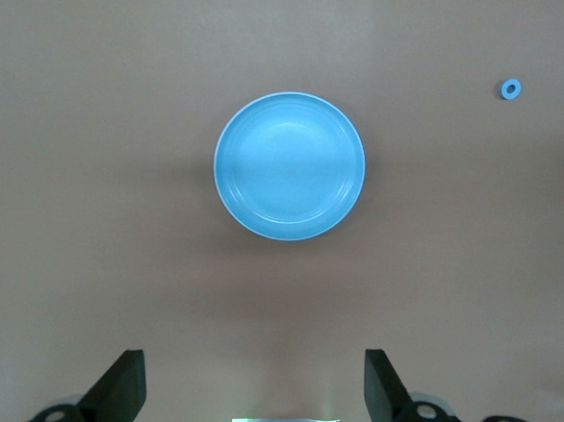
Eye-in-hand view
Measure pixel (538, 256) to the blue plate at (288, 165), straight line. 404 mm.
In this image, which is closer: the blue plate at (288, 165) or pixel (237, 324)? The blue plate at (288, 165).
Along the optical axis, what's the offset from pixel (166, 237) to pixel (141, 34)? -84 mm.
